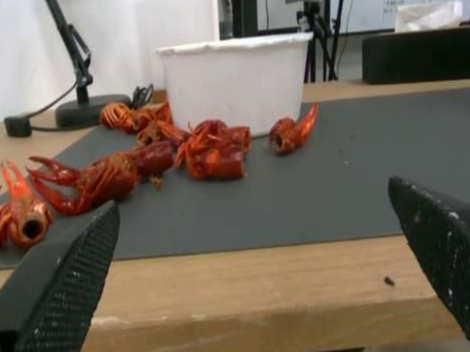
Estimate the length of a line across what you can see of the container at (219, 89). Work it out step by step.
Actual size ~ 17.6 cm
Edges: (168, 94), (302, 82)
Size in pixels = sqrt((302 - 168)**2 + (94 - 82)**2) = 135 px
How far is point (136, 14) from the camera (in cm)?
74.3
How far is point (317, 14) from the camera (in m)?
1.82
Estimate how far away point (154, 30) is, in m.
0.71
